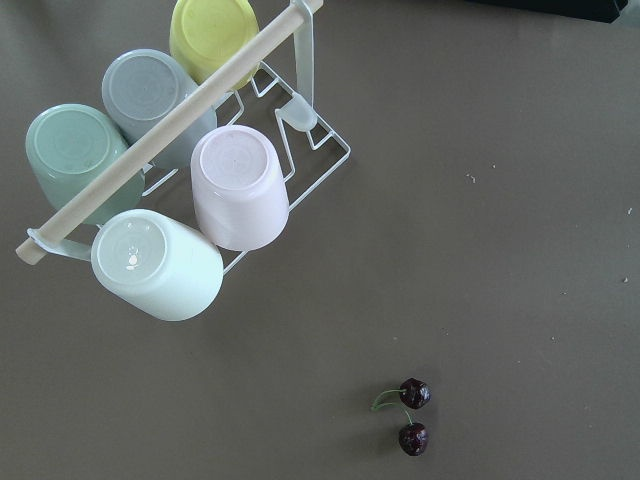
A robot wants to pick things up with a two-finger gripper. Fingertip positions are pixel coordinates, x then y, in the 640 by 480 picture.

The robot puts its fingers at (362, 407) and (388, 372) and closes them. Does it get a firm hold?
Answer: No

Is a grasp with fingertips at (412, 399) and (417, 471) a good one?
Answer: No

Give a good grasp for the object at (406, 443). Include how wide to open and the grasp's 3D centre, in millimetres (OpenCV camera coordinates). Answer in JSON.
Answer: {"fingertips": [[391, 452], [432, 418]], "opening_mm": 50, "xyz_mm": [85, 180, 435]}

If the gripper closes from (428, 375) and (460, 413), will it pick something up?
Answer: No

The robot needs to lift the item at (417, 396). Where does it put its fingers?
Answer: [[395, 411], [428, 371]]

